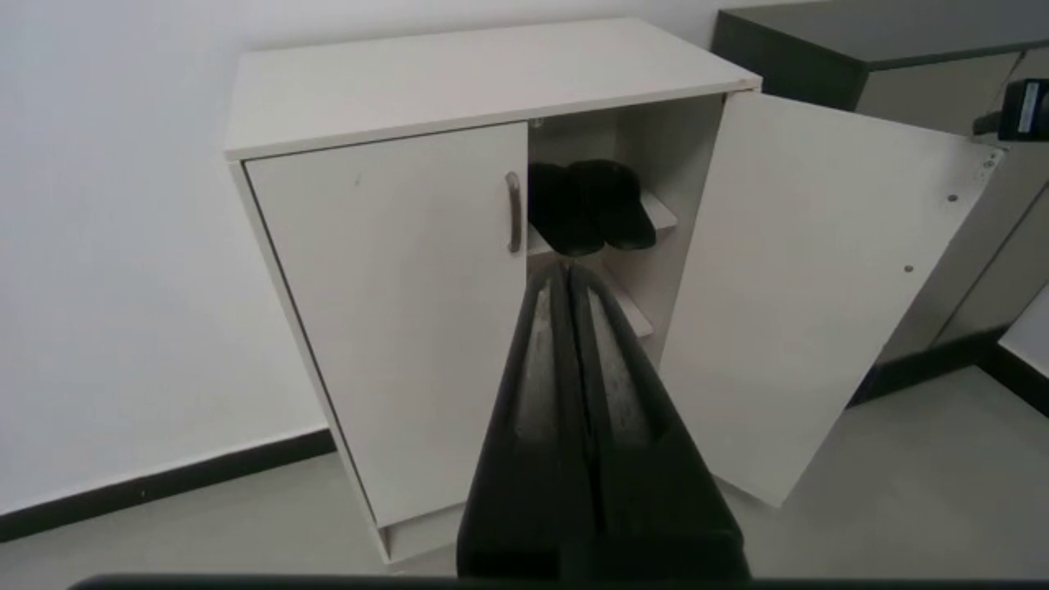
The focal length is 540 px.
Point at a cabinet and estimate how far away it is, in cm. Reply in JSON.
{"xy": [459, 84], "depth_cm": 55.0}
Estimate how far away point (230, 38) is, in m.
0.642
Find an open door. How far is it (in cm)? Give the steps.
Location: (820, 277)
Edges: (699, 210), (891, 334)
Apparent size = √((891 - 699)² + (334 - 210)²) = 229 px
Actual size ≈ 27.2 cm
Depth = focal length · actual size / apparent size = 540 · 27.2 / 229 = 64.1 cm
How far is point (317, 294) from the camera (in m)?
0.546
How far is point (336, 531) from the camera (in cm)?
103.2
